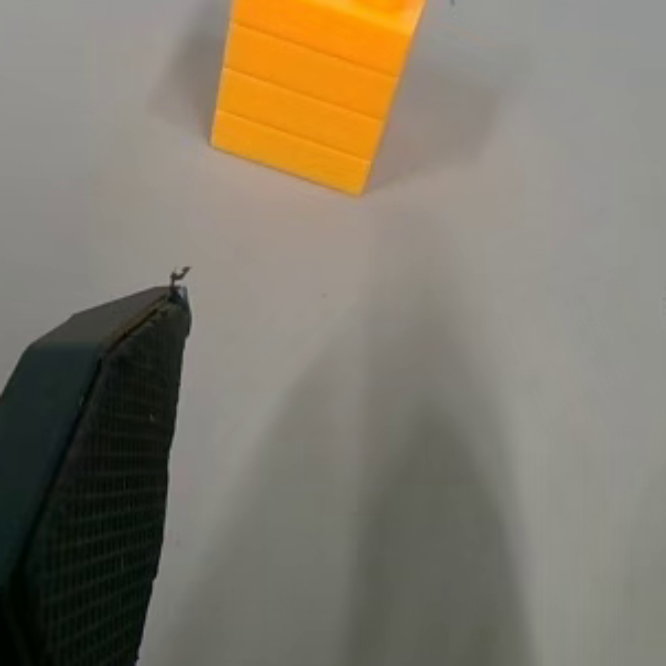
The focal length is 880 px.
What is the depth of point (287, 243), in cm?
16.5
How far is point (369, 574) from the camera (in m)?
0.12
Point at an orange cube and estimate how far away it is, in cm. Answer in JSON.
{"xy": [329, 40], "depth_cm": 15.3}
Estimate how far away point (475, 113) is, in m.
0.21
